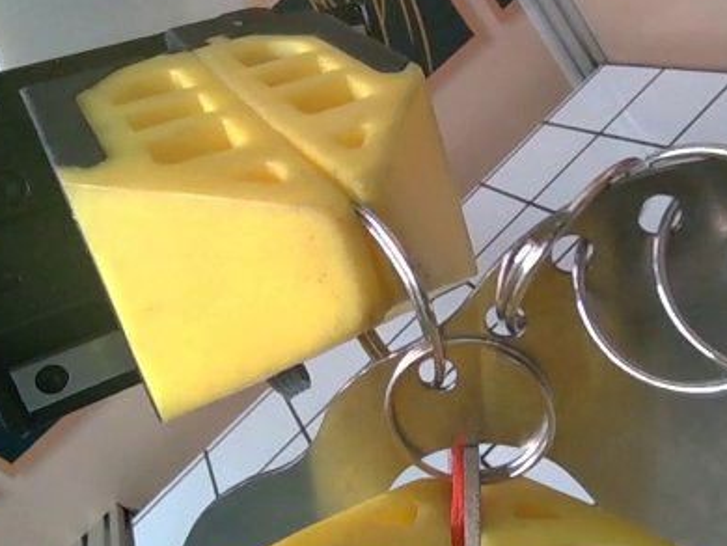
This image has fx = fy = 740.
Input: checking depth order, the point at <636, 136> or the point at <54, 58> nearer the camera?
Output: The point at <54, 58>
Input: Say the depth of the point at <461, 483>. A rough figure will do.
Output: 3 inches
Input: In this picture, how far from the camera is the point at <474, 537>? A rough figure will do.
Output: 3 inches
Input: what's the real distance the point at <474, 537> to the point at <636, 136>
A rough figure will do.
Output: 26 inches
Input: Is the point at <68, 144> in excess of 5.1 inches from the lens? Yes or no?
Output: No
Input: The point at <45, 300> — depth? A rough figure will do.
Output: 6 inches
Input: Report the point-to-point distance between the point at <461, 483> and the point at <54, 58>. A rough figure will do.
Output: 4 inches
